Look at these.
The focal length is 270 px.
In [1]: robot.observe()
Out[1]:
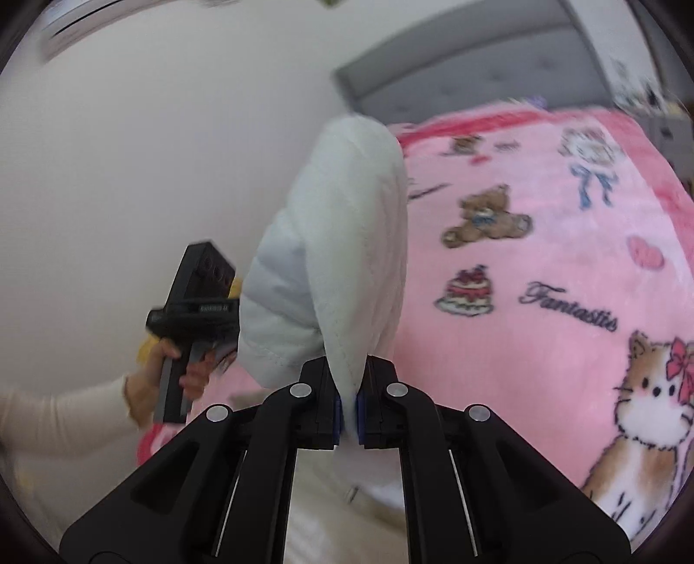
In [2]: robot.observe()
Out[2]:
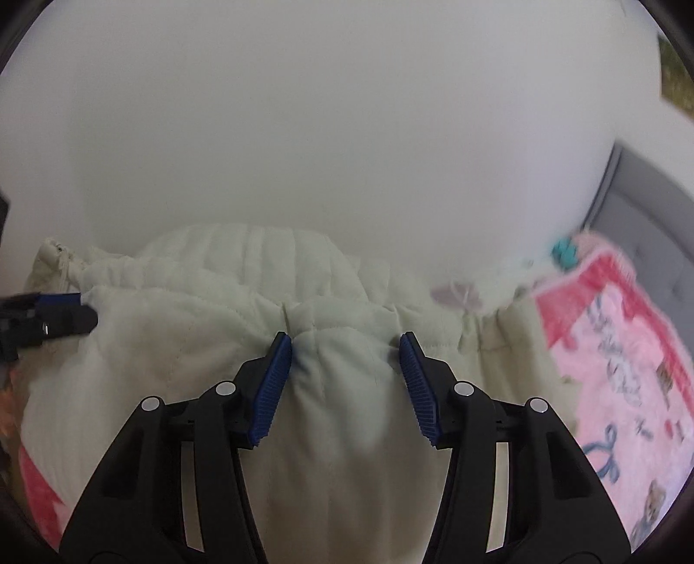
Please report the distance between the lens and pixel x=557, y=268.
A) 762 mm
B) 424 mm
A
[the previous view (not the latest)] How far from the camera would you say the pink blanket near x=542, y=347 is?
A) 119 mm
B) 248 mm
B
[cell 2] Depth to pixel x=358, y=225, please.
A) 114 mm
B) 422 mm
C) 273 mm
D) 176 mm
B
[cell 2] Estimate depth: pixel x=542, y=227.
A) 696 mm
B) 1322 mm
A
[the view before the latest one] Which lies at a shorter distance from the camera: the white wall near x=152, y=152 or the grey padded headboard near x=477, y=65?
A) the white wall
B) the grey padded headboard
A
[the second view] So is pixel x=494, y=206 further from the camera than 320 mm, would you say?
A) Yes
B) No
A
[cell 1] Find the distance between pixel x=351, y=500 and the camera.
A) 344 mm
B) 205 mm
B
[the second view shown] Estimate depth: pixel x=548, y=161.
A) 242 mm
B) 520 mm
B
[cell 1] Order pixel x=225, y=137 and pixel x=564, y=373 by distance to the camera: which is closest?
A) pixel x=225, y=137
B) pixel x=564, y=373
B
